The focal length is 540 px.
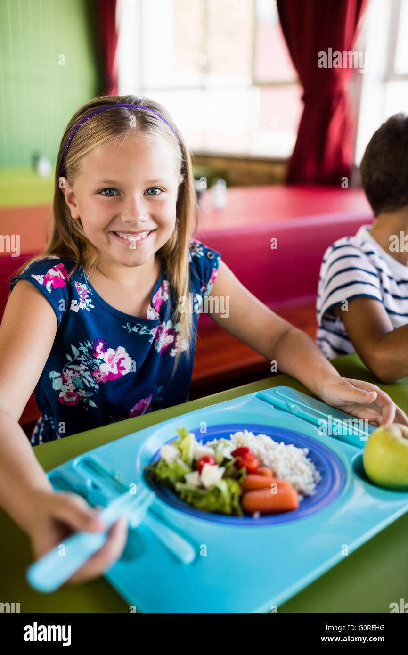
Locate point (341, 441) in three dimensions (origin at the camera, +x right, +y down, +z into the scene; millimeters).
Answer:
(200, 166, 779)

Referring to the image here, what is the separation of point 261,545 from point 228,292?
735mm

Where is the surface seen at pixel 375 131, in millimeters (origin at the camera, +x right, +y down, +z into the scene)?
(420, -481, 1314)

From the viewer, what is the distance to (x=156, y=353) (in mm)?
1113

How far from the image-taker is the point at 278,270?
2418 millimetres

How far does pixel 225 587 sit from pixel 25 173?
504 cm

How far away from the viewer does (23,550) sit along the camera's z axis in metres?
0.57

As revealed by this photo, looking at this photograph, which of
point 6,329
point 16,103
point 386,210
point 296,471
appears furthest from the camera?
point 16,103

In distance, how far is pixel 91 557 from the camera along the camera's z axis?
1.47 ft

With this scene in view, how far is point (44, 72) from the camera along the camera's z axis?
20.4 ft

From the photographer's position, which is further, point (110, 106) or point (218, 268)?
point (218, 268)

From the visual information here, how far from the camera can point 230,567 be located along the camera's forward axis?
53 centimetres

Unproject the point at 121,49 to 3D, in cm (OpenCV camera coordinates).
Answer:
(-100, -339, 653)

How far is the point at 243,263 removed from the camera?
2.29 m

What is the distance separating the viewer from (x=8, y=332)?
84 centimetres

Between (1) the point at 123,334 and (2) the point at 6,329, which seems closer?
(2) the point at 6,329

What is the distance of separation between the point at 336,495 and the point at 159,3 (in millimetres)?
6825

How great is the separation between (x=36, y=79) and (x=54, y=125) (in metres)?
0.53

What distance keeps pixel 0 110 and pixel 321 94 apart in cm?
396

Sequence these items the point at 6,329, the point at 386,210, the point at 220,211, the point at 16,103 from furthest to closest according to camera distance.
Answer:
the point at 16,103 > the point at 220,211 > the point at 386,210 > the point at 6,329

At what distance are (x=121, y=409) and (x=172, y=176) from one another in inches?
18.4

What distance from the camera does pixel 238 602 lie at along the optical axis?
49 centimetres
